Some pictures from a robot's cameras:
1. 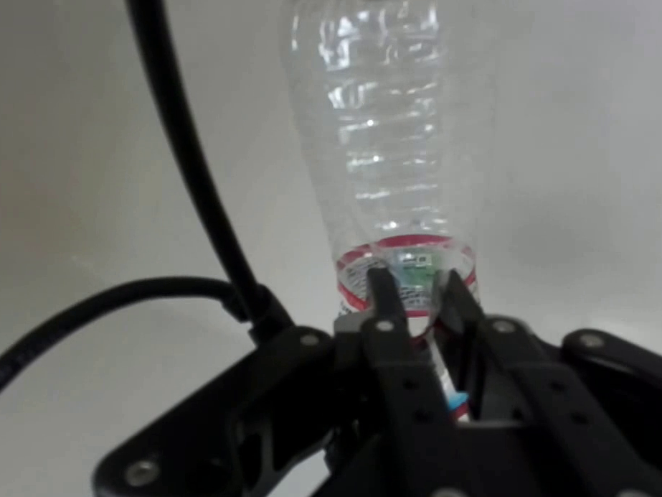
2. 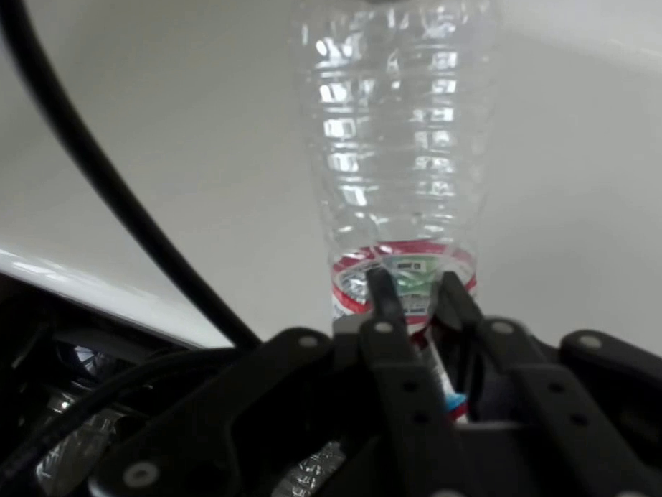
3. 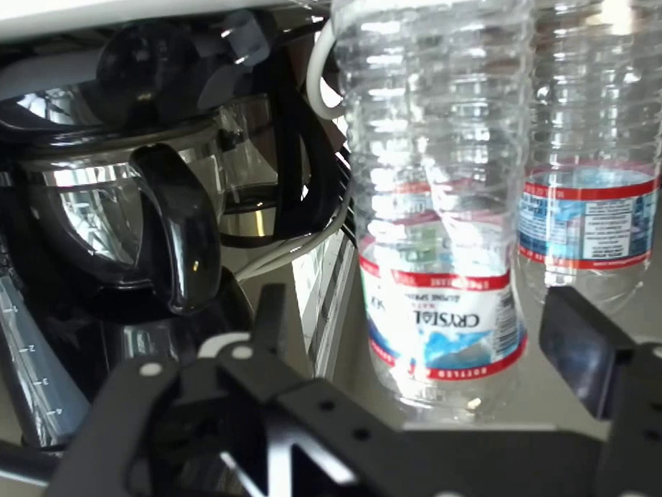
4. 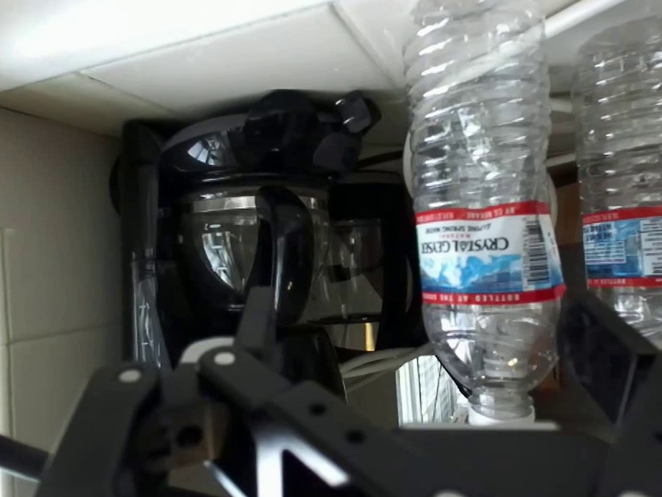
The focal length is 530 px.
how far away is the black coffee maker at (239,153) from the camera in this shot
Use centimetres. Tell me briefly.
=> Depth: 34.7 centimeters.
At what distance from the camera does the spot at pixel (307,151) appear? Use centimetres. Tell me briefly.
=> I'd say 35.5 centimeters.
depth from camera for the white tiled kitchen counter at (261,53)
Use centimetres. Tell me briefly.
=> 28.0 centimeters or so.
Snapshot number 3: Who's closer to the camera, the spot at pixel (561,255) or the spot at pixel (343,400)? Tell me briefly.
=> Pretty sure it's the spot at pixel (343,400).
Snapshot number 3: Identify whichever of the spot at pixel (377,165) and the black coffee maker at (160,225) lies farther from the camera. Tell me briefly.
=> That would be the black coffee maker at (160,225).
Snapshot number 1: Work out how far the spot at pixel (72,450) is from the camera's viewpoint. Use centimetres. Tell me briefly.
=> That's 29.4 centimeters.
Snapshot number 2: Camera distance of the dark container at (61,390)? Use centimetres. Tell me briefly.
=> Roughly 37.5 centimeters.
